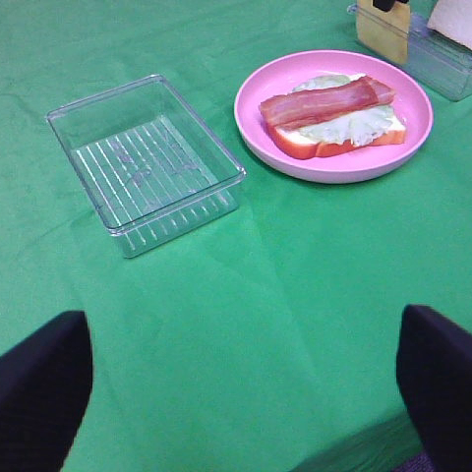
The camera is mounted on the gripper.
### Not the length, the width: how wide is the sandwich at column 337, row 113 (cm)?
13.8 cm

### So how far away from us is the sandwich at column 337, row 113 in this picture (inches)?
20.4 in

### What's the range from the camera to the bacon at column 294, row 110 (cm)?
51.7 cm

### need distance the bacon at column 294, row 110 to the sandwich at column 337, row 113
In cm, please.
4.6 cm

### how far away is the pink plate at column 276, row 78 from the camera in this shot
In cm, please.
58.4 cm

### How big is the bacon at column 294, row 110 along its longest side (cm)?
14.9 cm

